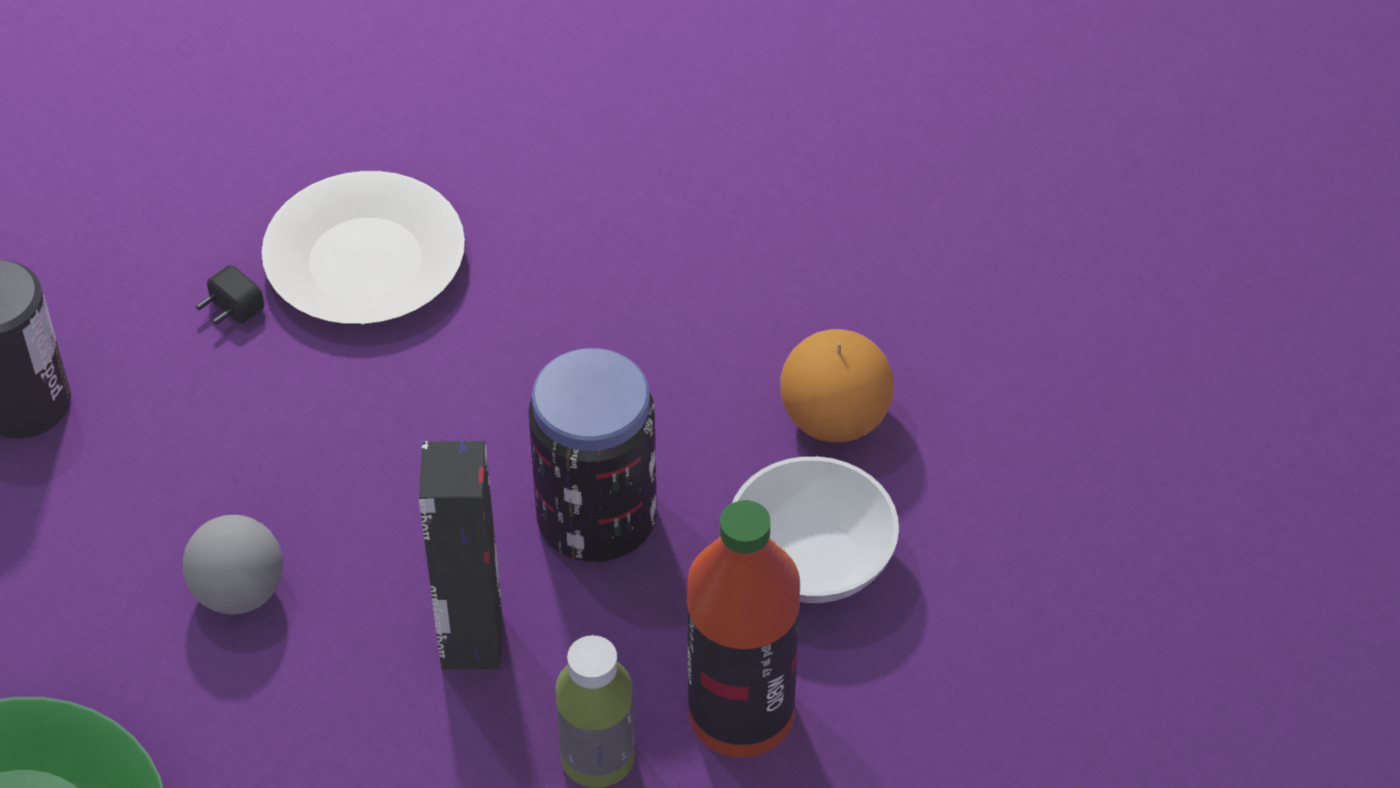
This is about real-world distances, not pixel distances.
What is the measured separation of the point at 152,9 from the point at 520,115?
317 millimetres

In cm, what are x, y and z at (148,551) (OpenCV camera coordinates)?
(-37.4, 10.7, 192.7)

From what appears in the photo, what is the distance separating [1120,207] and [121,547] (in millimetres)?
770

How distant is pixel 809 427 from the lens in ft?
6.399

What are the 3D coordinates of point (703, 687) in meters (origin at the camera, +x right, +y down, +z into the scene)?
(0.002, 0.184, 1.781)

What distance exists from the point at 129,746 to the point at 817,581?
463 mm

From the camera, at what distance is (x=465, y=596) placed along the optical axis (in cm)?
180.0

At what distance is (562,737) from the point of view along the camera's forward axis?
178.8 centimetres

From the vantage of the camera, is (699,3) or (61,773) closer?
(61,773)

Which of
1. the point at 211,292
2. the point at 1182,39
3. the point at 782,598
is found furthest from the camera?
the point at 1182,39

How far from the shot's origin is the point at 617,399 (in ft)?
6.007

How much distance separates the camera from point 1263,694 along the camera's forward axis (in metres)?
1.857

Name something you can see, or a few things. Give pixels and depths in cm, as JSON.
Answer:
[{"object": "ball", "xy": [232, 564], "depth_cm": 184.8}, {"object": "jar", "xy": [593, 454], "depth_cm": 182.5}]

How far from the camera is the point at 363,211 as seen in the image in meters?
2.108

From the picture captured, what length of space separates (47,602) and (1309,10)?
107.6 cm

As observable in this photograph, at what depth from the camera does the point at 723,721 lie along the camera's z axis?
1797mm

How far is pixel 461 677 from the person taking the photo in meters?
1.865
